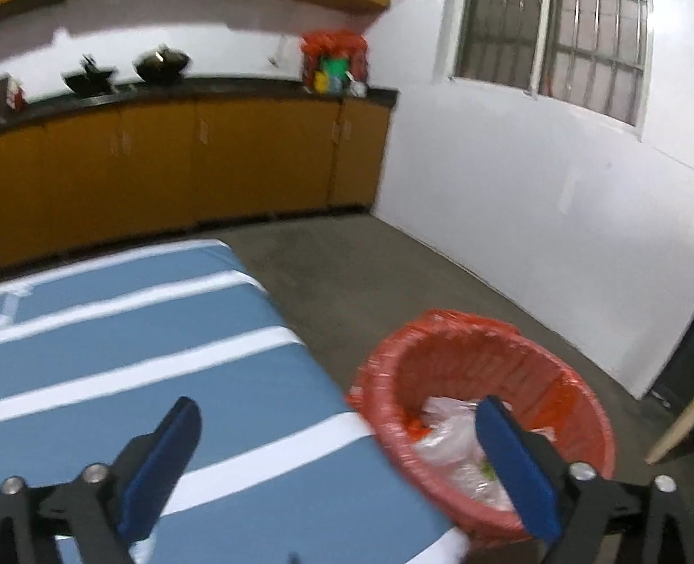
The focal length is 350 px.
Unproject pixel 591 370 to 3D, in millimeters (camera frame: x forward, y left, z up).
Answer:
(1142, -1031, -350)

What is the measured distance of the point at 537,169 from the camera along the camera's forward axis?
1.307m

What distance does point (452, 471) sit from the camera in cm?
27.2

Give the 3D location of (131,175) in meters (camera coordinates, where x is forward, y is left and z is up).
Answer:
(1.312, 0.987, 0.513)

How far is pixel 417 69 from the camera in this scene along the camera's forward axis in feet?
5.624

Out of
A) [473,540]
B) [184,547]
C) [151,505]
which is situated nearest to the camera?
[151,505]

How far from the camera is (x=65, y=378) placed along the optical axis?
0.233m

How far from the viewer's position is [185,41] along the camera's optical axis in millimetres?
1506

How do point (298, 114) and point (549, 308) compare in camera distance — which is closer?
point (549, 308)

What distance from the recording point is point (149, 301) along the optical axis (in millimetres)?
357

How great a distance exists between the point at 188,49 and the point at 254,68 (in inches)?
18.20

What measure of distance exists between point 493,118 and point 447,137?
308 mm

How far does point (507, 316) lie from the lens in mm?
1424

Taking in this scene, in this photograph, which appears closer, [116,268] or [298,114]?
[116,268]

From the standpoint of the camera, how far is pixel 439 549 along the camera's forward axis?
0.168 m

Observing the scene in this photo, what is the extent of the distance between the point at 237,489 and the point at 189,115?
161.1 cm

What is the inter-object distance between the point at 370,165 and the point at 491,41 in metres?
1.111

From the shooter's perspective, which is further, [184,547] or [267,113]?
[267,113]

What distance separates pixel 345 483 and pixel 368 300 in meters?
1.174

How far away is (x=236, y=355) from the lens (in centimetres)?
30.9

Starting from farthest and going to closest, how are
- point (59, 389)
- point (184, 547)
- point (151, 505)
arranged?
point (59, 389), point (184, 547), point (151, 505)

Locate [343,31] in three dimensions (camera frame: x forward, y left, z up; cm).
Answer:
(193.0, 1.6, 175.3)

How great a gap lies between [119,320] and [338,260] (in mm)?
1349
